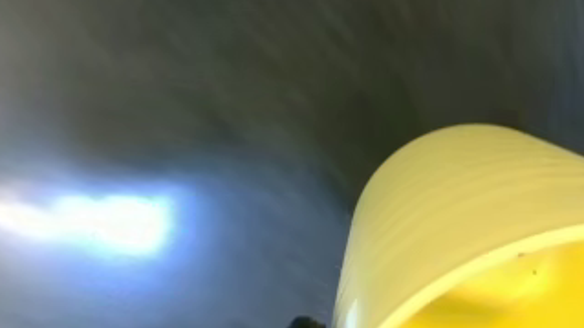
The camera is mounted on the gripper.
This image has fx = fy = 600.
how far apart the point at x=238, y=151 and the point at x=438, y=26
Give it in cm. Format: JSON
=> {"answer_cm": 7.0}
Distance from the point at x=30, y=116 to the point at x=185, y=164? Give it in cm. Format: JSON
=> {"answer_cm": 4.3}
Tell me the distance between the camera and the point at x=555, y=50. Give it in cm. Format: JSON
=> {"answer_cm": 18.8}
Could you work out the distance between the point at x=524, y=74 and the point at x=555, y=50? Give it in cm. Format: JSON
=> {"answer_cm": 1.3}
